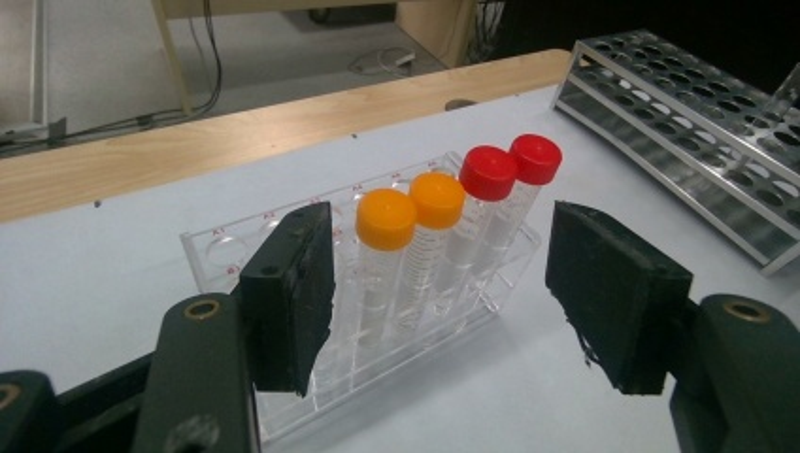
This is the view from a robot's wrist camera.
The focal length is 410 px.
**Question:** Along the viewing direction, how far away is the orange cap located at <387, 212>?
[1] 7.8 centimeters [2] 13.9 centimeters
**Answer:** [2] 13.9 centimeters

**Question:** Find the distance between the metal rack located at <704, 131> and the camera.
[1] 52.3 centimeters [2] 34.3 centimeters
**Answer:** [2] 34.3 centimeters

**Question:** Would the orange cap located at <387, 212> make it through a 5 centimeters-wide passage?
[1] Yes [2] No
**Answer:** [1] Yes

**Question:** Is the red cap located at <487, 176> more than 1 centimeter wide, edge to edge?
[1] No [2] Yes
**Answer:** [2] Yes

